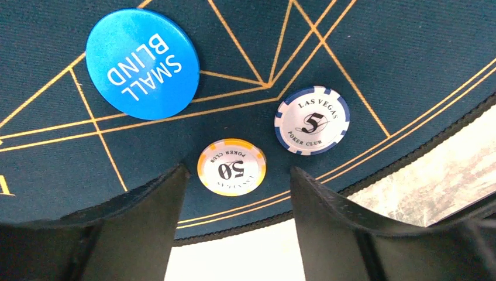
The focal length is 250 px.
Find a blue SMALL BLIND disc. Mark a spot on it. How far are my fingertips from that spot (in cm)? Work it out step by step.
Where the fingertips would meet: at (236, 171), depth ≈ 14.9 cm
Blue SMALL BLIND disc: at (141, 57), depth ≈ 11.2 cm
Forward = object depth − fingertip depth = 11.2 − 14.9 = -3.7 cm
Right of the fingertips ≈ -4.1 cm
Down from the fingertips ≈ -5.5 cm
Straight-line distance = √(forward² + right² + down²) = √((-3.7)² + (-4.1)² + (-5.5)²) = 7.8 cm
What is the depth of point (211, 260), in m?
0.203
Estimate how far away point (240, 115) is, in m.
0.134
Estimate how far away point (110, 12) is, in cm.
10.7
